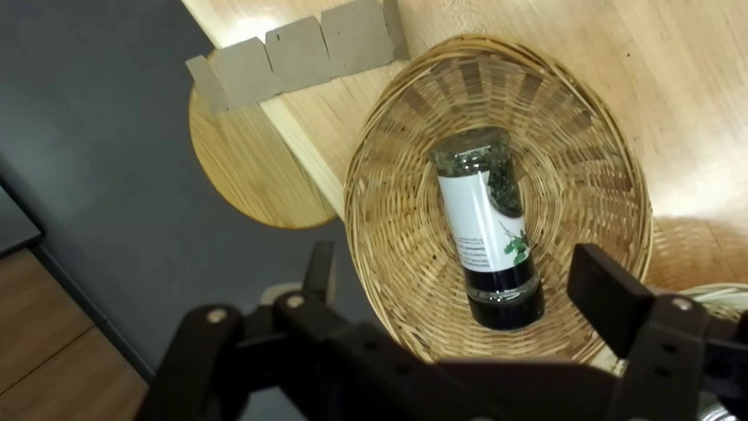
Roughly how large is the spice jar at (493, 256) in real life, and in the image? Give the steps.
Real size ≈ 13.2 cm
Opposite edges: (466, 131), (509, 329)
Apparent size = √((509 − 466)² + (329 − 131)²) = 203 px
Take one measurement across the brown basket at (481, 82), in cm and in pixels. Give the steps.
Real size ≈ 16.8 cm
Opposite edges: (345, 197), (647, 198)
Apparent size = √((647 − 345)² + (198 − 197)²) = 302 px
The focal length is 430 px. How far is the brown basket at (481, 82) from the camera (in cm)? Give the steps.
Distance from the camera = focal length × real size / apparent size = 430 × 16.8 / 302 = 23.9 cm
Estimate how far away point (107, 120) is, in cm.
160.5
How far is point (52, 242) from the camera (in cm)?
194.9
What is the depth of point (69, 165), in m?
1.750
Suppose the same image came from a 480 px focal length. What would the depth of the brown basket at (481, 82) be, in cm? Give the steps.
Distance from the camera = focal length × real size / apparent size = 480 × 16.8 / 302 = 26.7 cm
